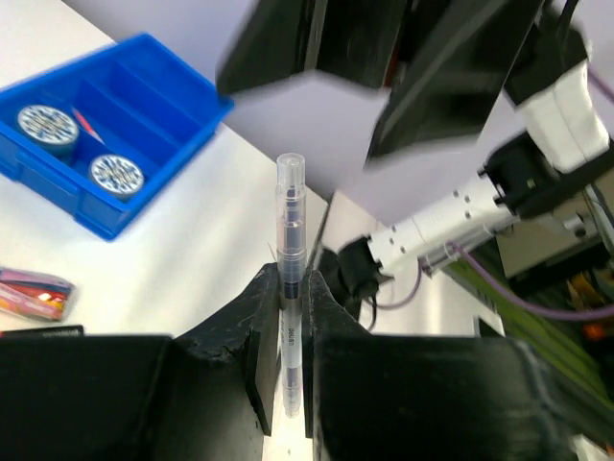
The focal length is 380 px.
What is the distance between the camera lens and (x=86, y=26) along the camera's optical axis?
0.696m

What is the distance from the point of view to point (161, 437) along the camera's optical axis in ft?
0.101

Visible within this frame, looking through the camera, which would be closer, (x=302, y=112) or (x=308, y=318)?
(x=308, y=318)

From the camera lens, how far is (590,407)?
2890 mm

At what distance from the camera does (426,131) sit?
142 mm

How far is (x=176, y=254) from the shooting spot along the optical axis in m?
0.552

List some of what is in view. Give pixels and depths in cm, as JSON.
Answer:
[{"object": "blue tray", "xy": [182, 89], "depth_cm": 68.7}]

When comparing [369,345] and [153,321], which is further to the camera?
[153,321]

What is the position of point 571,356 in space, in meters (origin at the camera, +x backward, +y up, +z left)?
(-3.195, -1.052, -2.267)

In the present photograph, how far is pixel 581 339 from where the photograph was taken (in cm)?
356.2

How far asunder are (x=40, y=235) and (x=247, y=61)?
436 mm

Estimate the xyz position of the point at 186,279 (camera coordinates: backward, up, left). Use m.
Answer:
(-0.540, -0.066, 0.173)

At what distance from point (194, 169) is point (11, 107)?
0.889ft

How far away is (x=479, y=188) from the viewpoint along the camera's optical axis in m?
0.495

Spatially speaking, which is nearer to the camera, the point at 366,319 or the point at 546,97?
the point at 546,97

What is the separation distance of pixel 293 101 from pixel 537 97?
1.739 feet

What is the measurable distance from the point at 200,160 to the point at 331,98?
0.283 metres

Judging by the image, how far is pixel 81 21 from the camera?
694 mm
